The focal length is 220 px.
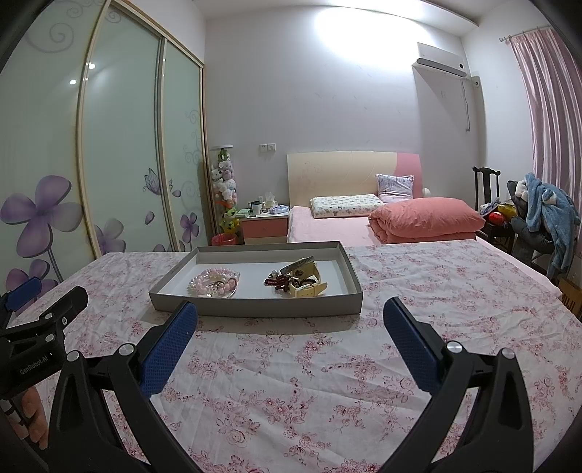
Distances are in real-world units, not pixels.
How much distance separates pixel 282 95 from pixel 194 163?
1159 millimetres

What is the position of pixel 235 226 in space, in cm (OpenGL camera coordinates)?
(-55.6, 9.5, -222.6)

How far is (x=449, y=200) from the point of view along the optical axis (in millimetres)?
1207

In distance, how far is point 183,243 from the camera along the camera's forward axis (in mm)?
1781

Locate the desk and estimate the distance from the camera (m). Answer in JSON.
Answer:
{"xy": [291, 382], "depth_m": 0.193}

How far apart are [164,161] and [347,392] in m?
1.779

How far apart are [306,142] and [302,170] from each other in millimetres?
315

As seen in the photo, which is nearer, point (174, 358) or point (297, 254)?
point (174, 358)

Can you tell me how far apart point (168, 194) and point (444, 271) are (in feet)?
5.797

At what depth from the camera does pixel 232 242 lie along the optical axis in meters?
2.102

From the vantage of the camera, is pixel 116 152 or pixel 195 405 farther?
pixel 116 152

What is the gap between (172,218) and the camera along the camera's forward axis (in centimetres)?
161.0

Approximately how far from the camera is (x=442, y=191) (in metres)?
2.249

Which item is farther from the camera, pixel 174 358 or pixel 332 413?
pixel 332 413

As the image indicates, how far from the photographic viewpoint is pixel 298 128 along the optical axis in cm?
215.4

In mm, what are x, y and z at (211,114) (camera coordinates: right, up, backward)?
(-886, 1349, -2122)

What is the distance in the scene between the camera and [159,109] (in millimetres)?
1297

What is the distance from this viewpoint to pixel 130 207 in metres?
1.146
